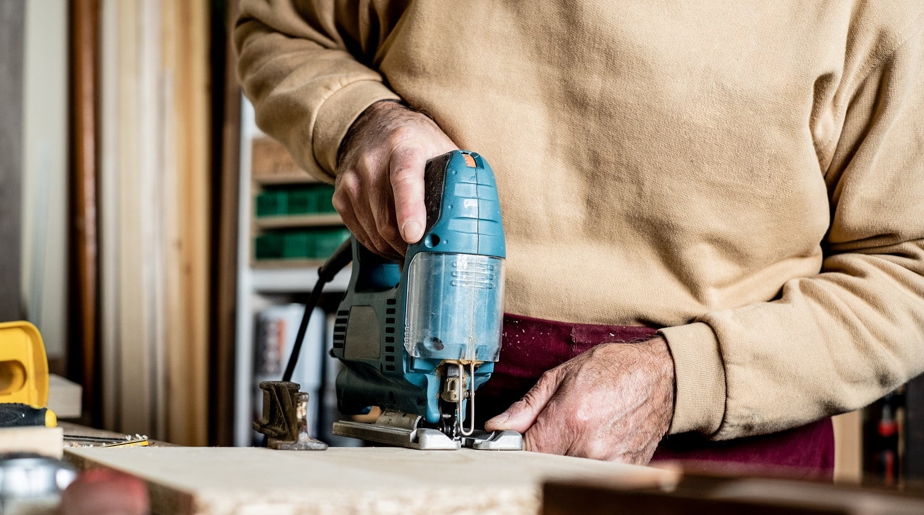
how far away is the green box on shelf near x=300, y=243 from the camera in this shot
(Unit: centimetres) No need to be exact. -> 180 centimetres or so.
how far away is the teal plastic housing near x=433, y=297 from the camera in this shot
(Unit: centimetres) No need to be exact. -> 85 centimetres or so.
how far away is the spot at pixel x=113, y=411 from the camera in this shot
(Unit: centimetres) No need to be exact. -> 185 centimetres or so.
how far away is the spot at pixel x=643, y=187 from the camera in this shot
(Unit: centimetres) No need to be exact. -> 95 centimetres or so.
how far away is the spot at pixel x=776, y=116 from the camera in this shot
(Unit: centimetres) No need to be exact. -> 94 centimetres or so.
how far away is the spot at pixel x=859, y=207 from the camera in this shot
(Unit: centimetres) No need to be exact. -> 97 centimetres or so.
